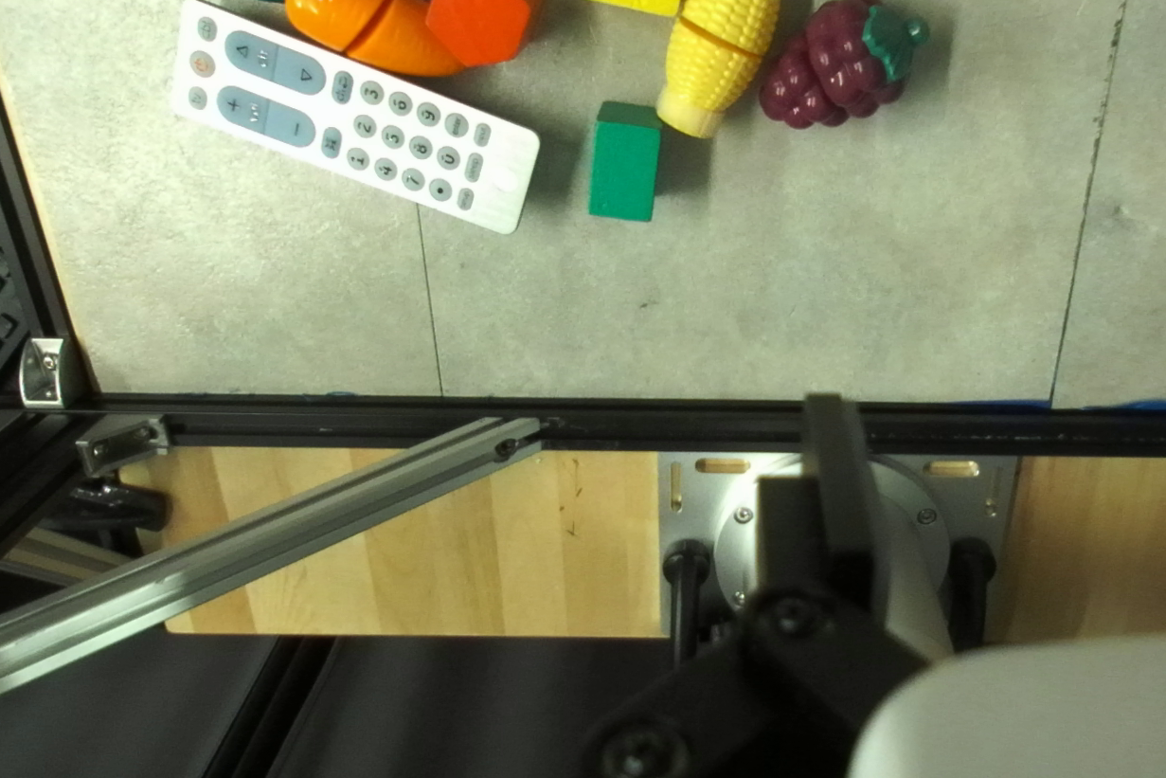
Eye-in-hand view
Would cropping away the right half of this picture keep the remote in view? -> Yes
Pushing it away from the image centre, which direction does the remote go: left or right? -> Left
